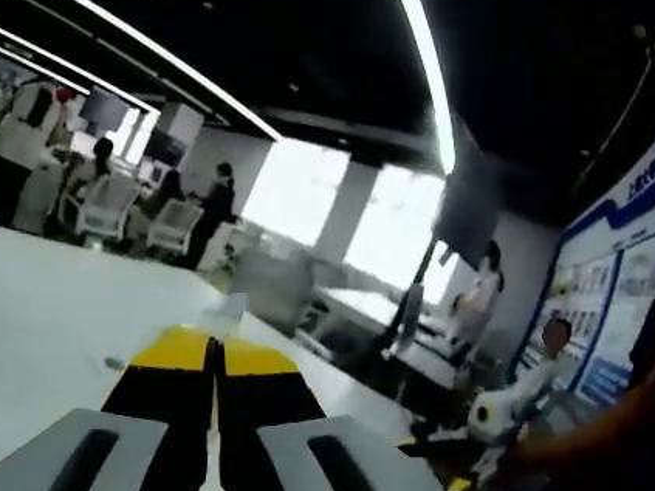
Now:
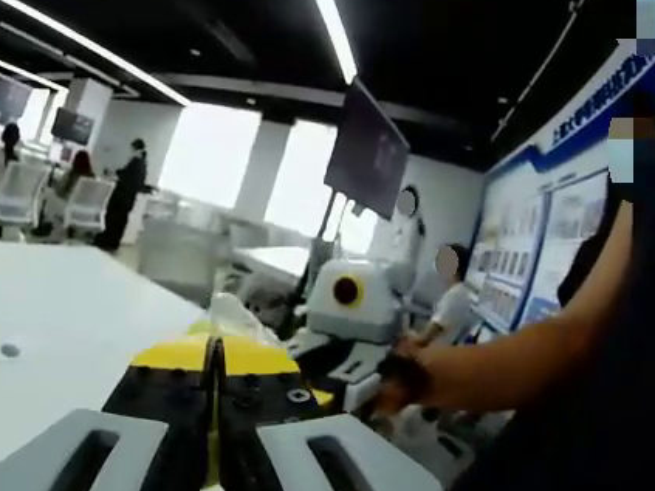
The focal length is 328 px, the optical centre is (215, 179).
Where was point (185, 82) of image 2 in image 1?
[278, 116]
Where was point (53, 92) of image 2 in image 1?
[144, 112]
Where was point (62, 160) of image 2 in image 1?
[152, 180]
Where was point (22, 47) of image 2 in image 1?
[117, 64]
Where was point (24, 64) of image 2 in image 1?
[117, 81]
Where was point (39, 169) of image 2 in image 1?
[130, 185]
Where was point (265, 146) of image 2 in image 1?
[351, 187]
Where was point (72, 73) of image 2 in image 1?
[164, 96]
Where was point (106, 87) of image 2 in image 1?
[198, 113]
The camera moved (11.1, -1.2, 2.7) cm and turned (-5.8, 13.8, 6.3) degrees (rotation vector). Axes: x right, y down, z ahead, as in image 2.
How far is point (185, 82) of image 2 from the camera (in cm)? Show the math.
Match in image 1: (278, 116)
Lens distortion: small
Corrected for the turn = (278, 116) rotated by (5.8, -13.8, -6.3) degrees = (190, 80)
Parallax in x = 190 − 185 = 5 px, too small to triangulate
Depth ≈ 473.0 cm
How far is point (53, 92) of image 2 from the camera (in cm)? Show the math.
Match in image 1: (144, 112)
Lens distortion: too large to triangulate
Depth ≈ 539.5 cm
